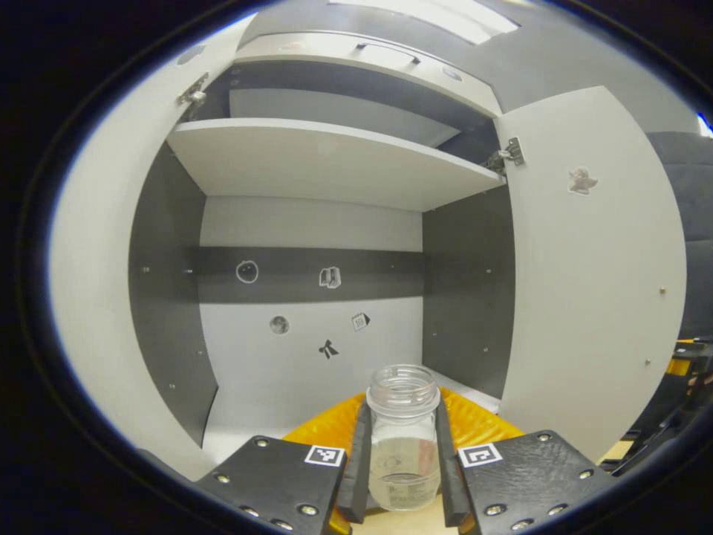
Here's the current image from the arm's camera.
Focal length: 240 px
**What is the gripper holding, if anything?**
a clear, open-topped jar or bottle

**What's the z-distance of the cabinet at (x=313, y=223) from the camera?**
48.2 cm.

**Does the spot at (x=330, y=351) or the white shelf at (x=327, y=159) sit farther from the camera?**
The spot at (x=330, y=351).

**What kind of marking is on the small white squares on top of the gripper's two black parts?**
black-and-white square marker patterns

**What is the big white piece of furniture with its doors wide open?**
a cabinet

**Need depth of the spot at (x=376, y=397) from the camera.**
11.2 cm.

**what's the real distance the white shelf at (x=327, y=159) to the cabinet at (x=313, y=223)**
19.7 cm.

